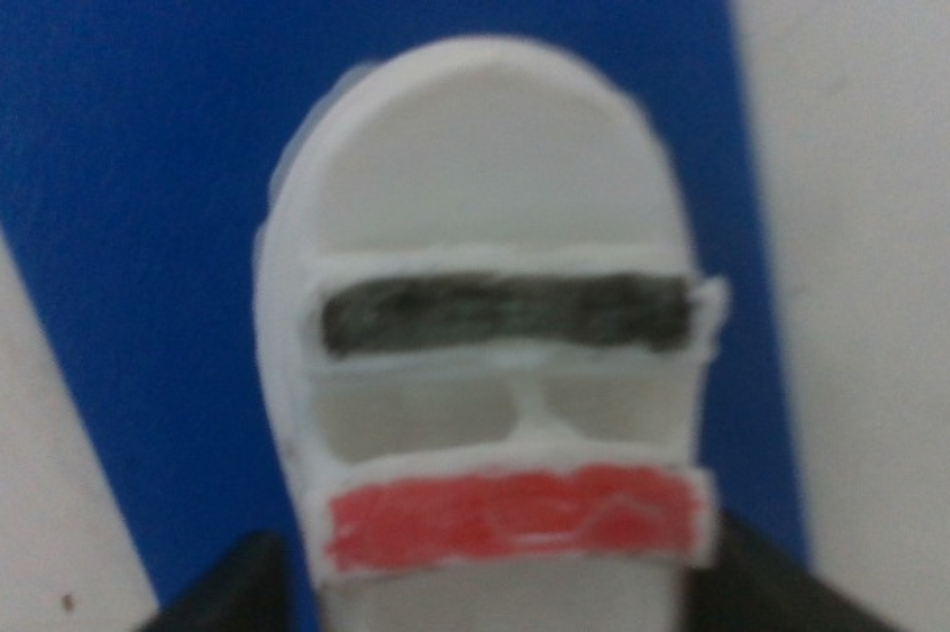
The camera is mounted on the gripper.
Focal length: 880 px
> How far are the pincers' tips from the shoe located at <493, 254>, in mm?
45 mm
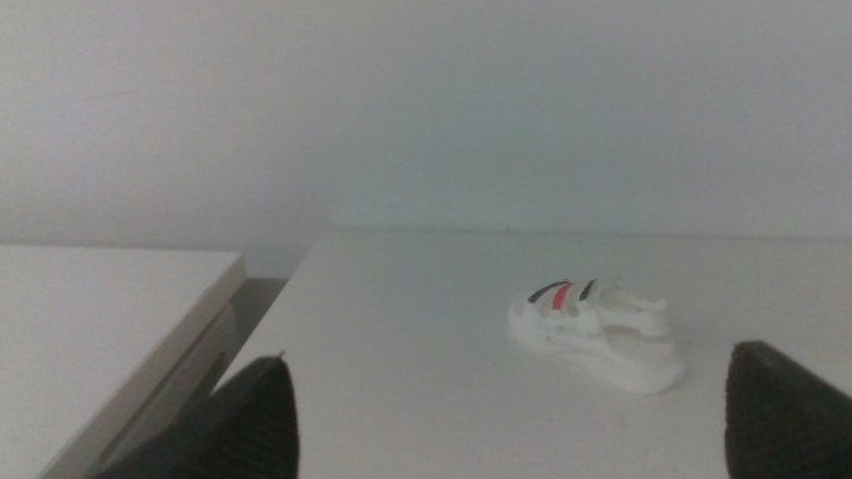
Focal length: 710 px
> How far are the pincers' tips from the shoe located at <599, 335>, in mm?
364 mm
